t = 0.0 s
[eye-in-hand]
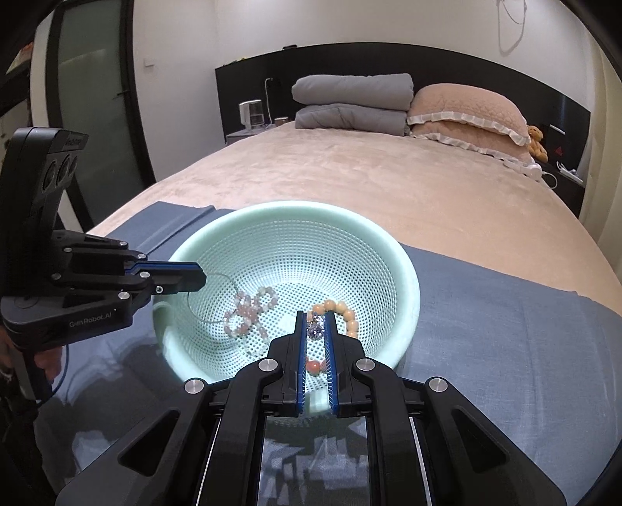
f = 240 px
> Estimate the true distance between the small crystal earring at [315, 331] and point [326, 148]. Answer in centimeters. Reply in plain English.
About 71.7cm.
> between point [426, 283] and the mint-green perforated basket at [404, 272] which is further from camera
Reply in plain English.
Point [426, 283] is deeper.
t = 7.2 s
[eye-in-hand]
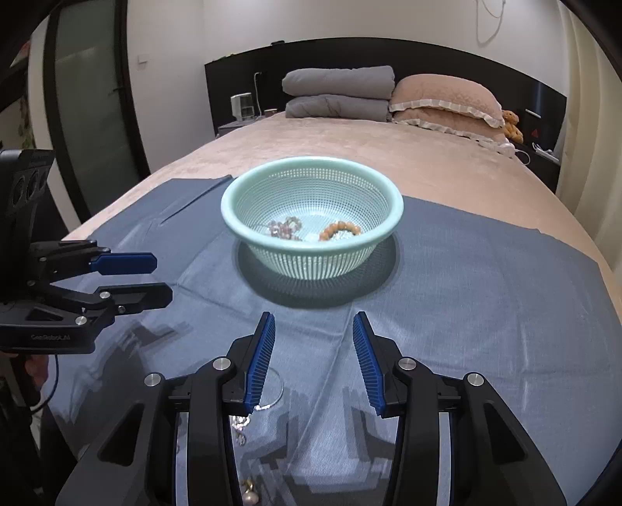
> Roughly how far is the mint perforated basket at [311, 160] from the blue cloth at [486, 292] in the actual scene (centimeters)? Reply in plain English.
They're about 30.1cm apart.
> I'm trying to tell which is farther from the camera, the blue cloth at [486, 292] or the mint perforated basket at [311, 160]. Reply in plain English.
Looks like the mint perforated basket.
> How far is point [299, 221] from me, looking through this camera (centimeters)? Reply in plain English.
34.0cm, roughly.
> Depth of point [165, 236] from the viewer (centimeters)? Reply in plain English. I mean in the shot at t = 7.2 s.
Close to 35.1cm.
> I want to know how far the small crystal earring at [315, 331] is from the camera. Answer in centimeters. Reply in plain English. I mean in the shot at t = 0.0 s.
It's roughly 21.1cm from the lens.
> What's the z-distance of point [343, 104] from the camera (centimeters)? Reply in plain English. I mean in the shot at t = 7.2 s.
Looks like 108.2cm.
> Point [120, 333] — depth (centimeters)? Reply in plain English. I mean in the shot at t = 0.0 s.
21.6cm.
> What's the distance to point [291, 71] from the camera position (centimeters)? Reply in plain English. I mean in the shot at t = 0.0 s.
Looks like 132.4cm.
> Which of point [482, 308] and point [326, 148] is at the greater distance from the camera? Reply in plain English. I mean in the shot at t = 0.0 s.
Point [326, 148].
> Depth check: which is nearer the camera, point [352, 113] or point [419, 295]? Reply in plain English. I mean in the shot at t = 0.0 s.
Point [419, 295], by the look of it.
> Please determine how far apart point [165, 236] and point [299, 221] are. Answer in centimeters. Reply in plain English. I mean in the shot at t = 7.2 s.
The distance is about 22.9cm.
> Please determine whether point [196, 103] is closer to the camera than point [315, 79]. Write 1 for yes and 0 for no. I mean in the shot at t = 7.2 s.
0
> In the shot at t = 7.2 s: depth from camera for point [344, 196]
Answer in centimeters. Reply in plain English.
It's 34.4cm away.
